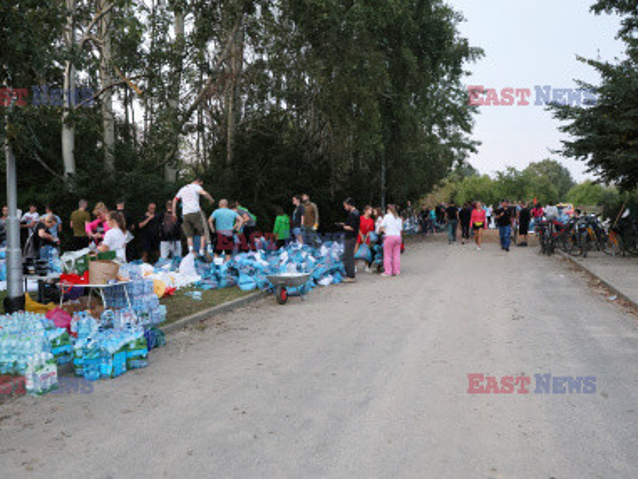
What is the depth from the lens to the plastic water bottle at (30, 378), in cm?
602.3
